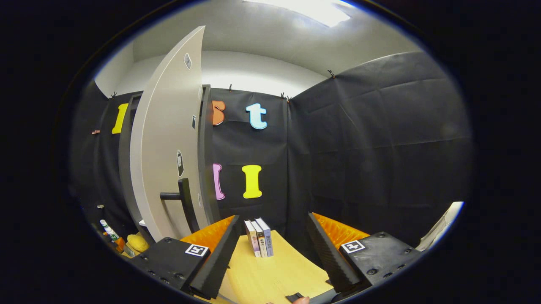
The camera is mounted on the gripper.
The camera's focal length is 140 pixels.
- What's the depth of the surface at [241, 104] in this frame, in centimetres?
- Approx. 97 centimetres
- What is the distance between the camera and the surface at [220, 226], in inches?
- Approx. 4 inches
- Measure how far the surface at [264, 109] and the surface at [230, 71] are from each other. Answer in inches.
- Approx. 25 inches
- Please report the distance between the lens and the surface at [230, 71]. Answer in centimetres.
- Approx. 106 centimetres
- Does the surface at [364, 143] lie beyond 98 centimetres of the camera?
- No
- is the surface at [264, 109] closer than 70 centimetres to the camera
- No
